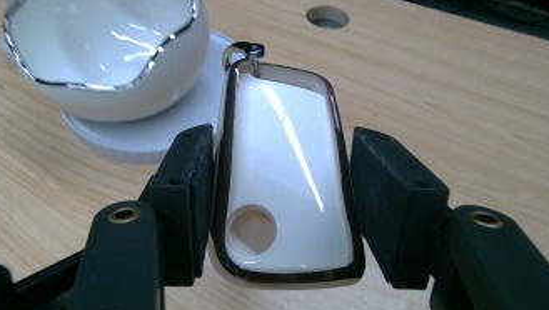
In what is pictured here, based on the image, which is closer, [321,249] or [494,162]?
[321,249]

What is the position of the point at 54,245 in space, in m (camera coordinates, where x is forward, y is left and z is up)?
(0.226, 0.142, -0.058)

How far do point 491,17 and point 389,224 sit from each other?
2037 mm

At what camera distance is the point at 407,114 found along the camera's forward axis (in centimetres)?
32.4

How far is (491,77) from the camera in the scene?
0.367 m

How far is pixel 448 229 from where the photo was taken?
0.073m

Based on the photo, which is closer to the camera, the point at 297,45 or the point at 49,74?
the point at 49,74

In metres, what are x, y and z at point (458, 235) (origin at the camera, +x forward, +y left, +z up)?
(0.068, -0.033, -0.015)

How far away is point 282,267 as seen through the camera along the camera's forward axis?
0.086 metres

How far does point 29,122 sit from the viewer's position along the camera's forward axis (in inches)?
11.27

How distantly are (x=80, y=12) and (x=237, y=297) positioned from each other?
254 millimetres

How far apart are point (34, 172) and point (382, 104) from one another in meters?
0.290

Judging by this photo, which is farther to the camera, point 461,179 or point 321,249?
point 461,179

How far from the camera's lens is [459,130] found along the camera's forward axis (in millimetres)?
316

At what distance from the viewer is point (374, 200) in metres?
0.089

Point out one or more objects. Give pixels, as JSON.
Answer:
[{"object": "flat white tag", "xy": [284, 169]}]

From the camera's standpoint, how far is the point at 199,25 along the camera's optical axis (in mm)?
238

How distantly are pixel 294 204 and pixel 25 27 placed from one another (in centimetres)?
25.6
